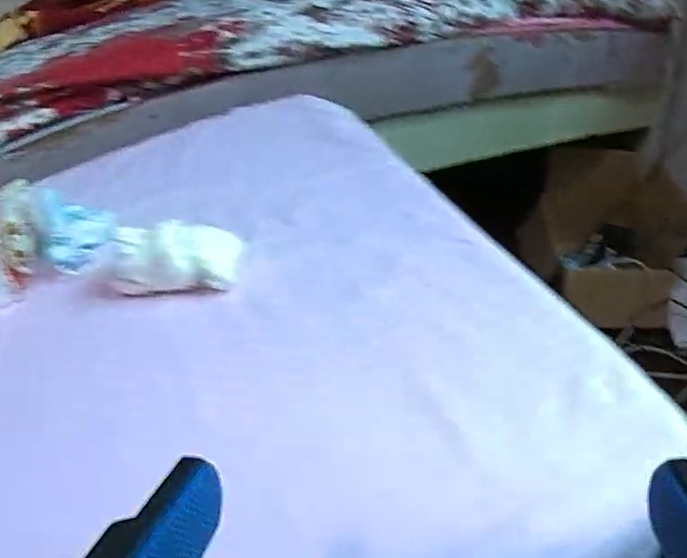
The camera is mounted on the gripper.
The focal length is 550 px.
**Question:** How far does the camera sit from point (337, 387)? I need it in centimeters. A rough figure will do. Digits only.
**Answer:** 25

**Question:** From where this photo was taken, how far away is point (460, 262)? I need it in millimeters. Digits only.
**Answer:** 311

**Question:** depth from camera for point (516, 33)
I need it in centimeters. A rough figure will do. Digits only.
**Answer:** 72

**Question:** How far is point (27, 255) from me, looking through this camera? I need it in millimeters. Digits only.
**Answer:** 381

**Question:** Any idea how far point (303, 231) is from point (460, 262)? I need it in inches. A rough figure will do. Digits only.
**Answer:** 4

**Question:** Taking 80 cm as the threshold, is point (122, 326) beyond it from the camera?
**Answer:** No.

